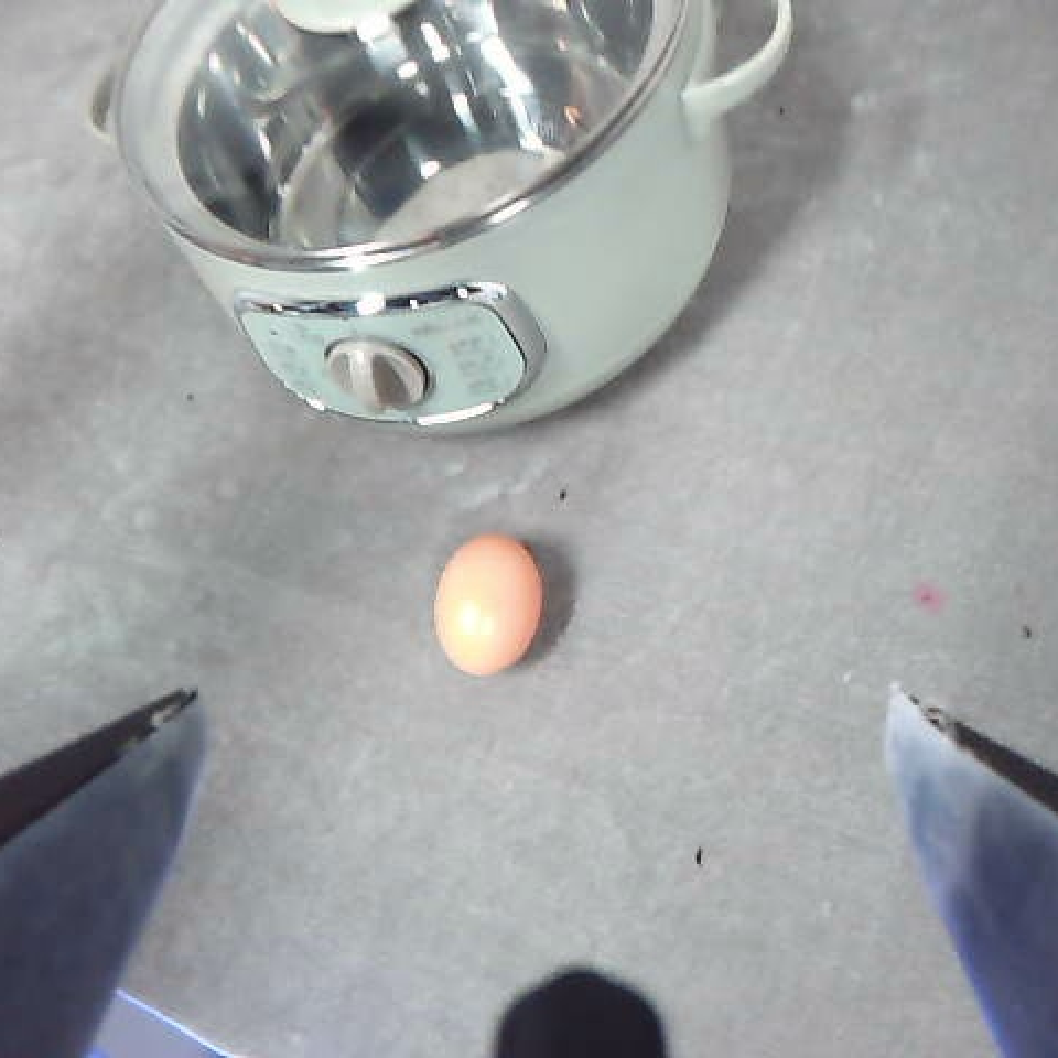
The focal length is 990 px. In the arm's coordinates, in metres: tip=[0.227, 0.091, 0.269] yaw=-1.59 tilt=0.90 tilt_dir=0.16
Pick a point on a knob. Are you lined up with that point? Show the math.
Knob: at (371, 369)
Going straight down, the gripper lands at: (713, 946)
Error right in the picture ≈ -0.110 m
Error up in the picture ≈ 0.192 m
Picture right, in the arm's axes = (cos(yaw), sin(yaw)) = (cos(-1.59), sin(-1.59)) = (-0.019, -1.000)
Picture up, in the arm's axes = (-sin(yaw), cos(yaw)) = (1.000, -0.019)
Move = error right * picture right + error up * picture up = -0.110 * (-0.019, -1.000) + 0.192 * (1.000, -0.019) = (0.194, 0.106) m
Goal = tip + move = (0.227, 0.091) + (0.194, 0.106) = (0.421, 0.197) m
Distance to move = sqrt(0.194^2 + 0.106^2) = 0.221 m
Lined up (within 0.02 m)? 0.221 >= 0.02, so no
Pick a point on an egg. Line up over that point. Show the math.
Egg: at (490, 585)
Going straight down, the gripper lands at: (713, 946)
Error right in the picture ≈ -0.077 m
Error up in the picture ≈ 0.129 m
Picture right, in the arm's axes = (cos(yaw), sin(yaw)) = (cos(-1.59), sin(-1.59)) = (-0.019, -1.000)
Picture up, in the arm's axes = (-sin(yaw), cos(yaw)) = (1.000, -0.019)
Move = error right * picture right + error up * picture up = -0.077 * (-0.019, -1.000) + 0.129 * (1.000, -0.019) = (0.130, 0.075) m
Goal = tip + move = (0.227, 0.091) + (0.130, 0.075) = (0.357, 0.166) m
Distance to move = sqrt(0.130^2 + 0.075^2) = 0.150 m
Lined up to begin with (within 0.02 m)? 0.150 >= 0.02, so no
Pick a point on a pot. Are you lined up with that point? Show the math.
Pot: at (479, 263)
Going straight down, the gripper lands at: (713, 946)
Error right in the picture ≈ -0.060 m
Error up in the picture ≈ 0.210 m
Picture right, in the arm's axes = (cos(yaw), sin(yaw)) = (cos(-1.59), sin(-1.59)) = (-0.019, -1.000)
Picture up, in the arm's axes = (-sin(yaw), cos(yaw)) = (1.000, -0.019)
Move = error right * picture right + error up * picture up = -0.060 * (-0.019, -1.000) + 0.210 * (1.000, -0.019) = (0.211, 0.056) m
Goal = tip + move = (0.227, 0.091) + (0.211, 0.056) = (0.438, 0.147) m
Distance to move = sqrt(0.211^2 + 0.056^2) = 0.218 m
Lined up (within 0.02 m)? 0.218 >= 0.02, so no
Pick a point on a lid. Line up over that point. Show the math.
Lid: at (289, 144)
Going straight down, the gripper lands at: (713, 946)
Error right in the picture ≈ -0.170 m
Error up in the picture ≈ 0.339 m
Picture right, in the arm's axes = (cos(yaw), sin(yaw)) = (cos(-1.59), sin(-1.59)) = (-0.019, -1.000)
Picture up, in the arm's axes = (-sin(yaw), cos(yaw)) = (1.000, -0.019)
Move = error right * picture right + error up * picture up = -0.170 * (-0.019, -1.000) + 0.339 * (1.000, -0.019) = (0.342, 0.164) m
Goal = tip + move = (0.227, 0.091) + (0.342, 0.164) = (0.569, 0.255) m
Distance to move = sqrt(0.342^2 + 0.164^2) = 0.379 m
Lined up to begin with (within 0.02 m)? 0.379 >= 0.02, so no
